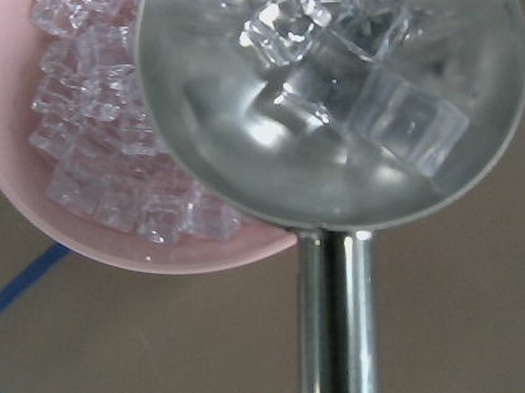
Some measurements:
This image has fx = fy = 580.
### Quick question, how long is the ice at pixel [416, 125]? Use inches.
1.0 inches

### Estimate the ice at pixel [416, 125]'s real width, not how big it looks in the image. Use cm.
1.7 centimeters

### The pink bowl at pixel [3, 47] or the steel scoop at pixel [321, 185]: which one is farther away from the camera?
the pink bowl

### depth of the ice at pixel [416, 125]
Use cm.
14.6 centimeters

